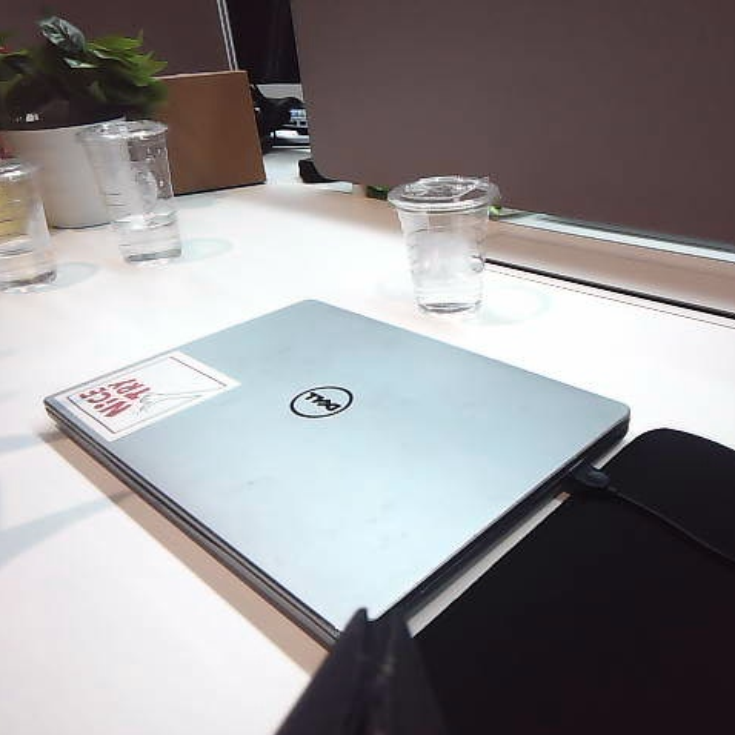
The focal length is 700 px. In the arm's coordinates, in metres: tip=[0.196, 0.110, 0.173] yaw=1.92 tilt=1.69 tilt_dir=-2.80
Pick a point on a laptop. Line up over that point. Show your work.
Laptop: pixel (331, 446)
Going straight down, the gripper lands: below the image
Error right in the image ≈ -0.066 m
Error up in the image ≈ 0.278 m
Image right, in the arm's axes = (cos(yaw), sin(yaw)) = (cos(1.92), sin(1.92)) = (-0.342, 0.940)
Image up, in the arm's axes = (-sin(yaw), cos(yaw)) = (-0.940, -0.342)
Move = error right × image right + error up × image up = -0.066 × (-0.342, 0.940) + 0.278 × (-0.940, -0.342) = (-0.239, -0.157) m
Target = tip + move = (0.196, 0.110) + (-0.239, -0.157) = (-0.043, -0.047) m
Distance to move = √((-0.239)² + (-0.157)²) = 0.286 m
Lined up before moving (within 0.02 m)? 0.286 ≥ 0.02, so no
